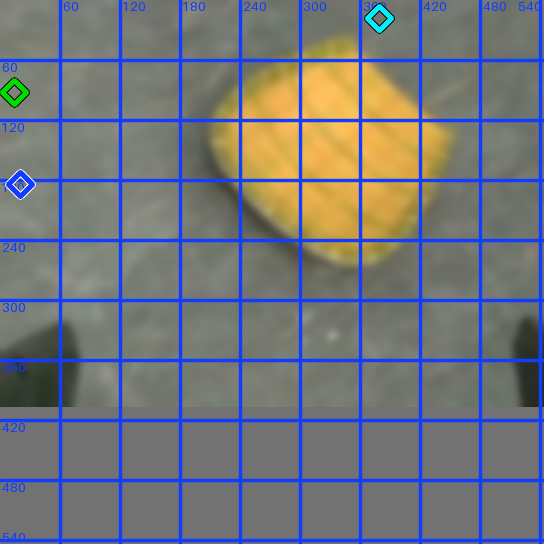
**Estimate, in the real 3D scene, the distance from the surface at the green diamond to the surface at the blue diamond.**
75 mm

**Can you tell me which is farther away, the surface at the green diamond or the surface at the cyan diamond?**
the surface at the cyan diamond

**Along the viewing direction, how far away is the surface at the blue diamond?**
503 mm

